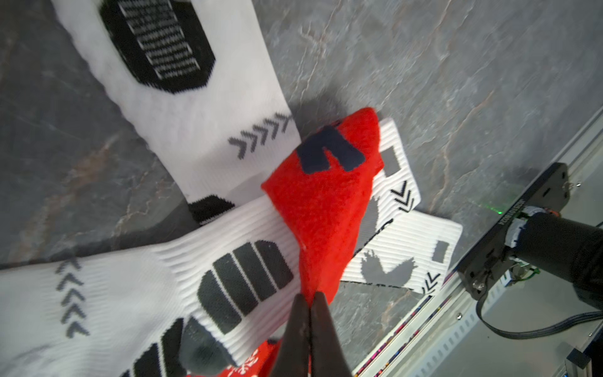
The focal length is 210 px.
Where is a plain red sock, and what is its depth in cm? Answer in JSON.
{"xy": [319, 187], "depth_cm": 11.0}
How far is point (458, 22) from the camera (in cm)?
17.8
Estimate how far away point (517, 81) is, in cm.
21.8
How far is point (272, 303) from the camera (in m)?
0.15
